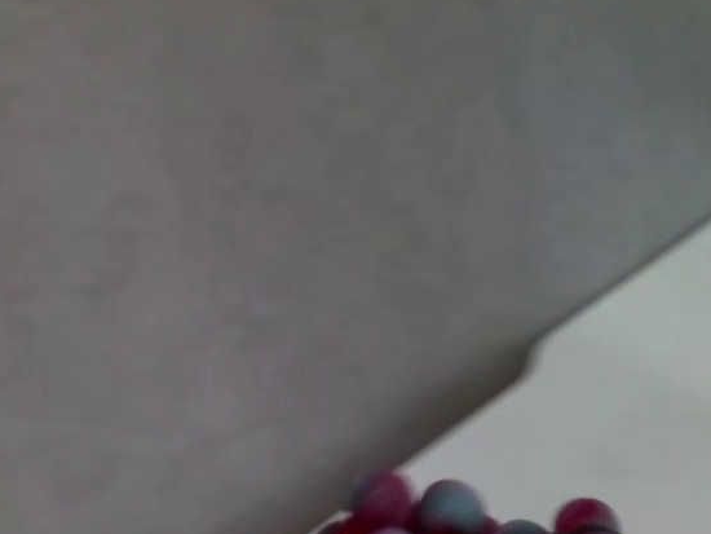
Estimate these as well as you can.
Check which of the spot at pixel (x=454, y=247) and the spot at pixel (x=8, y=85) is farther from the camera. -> The spot at pixel (x=454, y=247)
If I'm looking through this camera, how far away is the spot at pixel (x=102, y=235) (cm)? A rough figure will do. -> About 46 cm
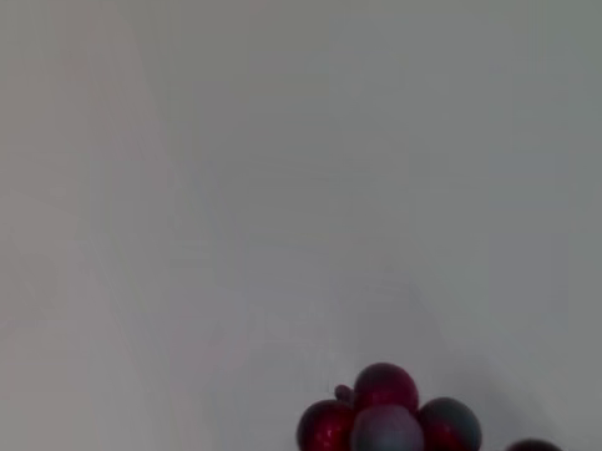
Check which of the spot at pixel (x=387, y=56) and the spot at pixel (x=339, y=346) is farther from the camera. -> The spot at pixel (x=387, y=56)
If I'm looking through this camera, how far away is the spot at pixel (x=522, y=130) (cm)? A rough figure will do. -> About 28 cm
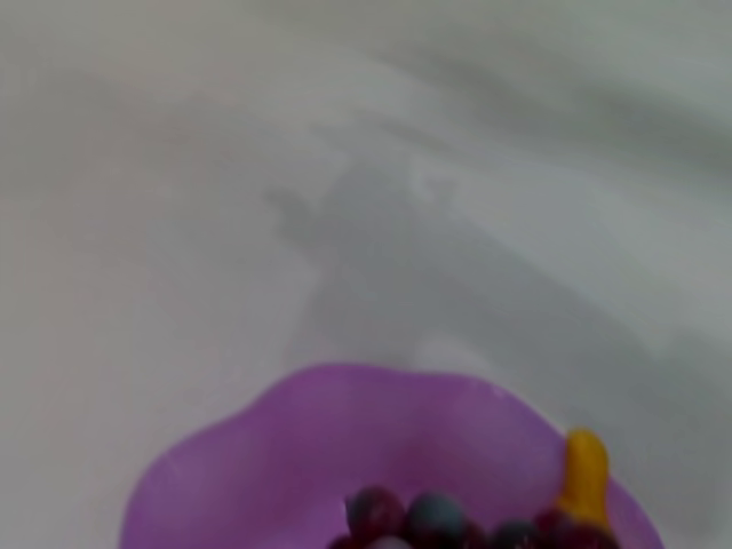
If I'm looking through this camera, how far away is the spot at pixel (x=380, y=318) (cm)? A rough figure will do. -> About 35 cm
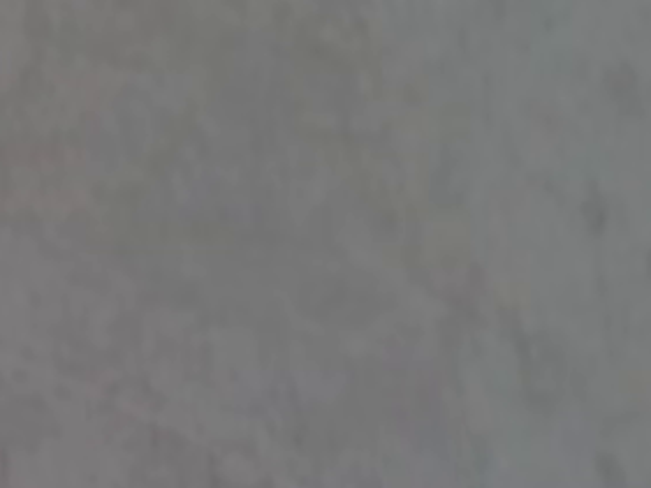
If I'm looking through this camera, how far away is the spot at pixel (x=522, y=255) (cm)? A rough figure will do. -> About 47 cm
